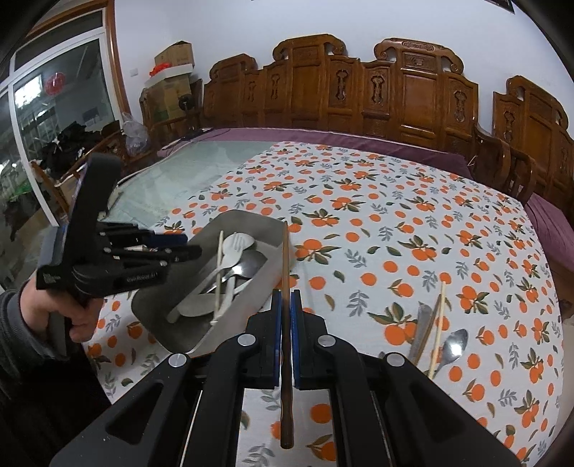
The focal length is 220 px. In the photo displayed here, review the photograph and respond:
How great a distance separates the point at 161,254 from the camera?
0.180 meters

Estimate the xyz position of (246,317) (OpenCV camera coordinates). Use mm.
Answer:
(-43, 83, 232)

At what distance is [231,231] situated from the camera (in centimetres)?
34.0

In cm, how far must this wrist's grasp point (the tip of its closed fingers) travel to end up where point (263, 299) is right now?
13.1

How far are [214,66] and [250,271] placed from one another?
2019mm

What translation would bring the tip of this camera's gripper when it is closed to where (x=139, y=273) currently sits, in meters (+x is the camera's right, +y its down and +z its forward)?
(-0.115, -0.013, 0.014)

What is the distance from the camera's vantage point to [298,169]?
21.19 inches

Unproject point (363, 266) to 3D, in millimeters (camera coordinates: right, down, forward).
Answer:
(105, 33, 286)

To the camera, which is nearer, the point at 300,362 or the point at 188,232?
the point at 300,362

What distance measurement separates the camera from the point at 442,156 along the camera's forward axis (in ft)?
2.731

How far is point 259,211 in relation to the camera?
1.328ft

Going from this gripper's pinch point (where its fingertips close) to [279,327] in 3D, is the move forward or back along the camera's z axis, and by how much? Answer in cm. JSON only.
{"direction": "back", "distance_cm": 3.9}

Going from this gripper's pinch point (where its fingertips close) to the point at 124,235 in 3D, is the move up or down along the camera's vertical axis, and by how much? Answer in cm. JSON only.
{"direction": "up", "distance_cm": 4.4}

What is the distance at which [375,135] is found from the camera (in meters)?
1.075

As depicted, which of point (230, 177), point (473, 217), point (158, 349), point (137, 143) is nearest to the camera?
point (158, 349)

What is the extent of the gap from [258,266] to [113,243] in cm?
18.8

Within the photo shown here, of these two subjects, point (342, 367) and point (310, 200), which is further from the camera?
point (310, 200)

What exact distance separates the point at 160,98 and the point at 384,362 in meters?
2.206

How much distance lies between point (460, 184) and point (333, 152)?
384 millimetres

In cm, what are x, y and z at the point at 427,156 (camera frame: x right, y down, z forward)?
(66.6, -40.3, 83.1)

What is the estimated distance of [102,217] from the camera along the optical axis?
0.515m

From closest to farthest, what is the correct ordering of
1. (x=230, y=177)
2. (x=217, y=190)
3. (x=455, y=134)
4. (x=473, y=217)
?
(x=473, y=217) → (x=217, y=190) → (x=230, y=177) → (x=455, y=134)

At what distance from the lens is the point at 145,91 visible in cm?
133.6

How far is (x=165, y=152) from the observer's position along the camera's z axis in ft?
4.440

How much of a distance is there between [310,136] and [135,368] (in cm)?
122.7

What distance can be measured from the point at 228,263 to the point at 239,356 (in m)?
0.227

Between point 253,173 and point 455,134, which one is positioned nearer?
point 253,173
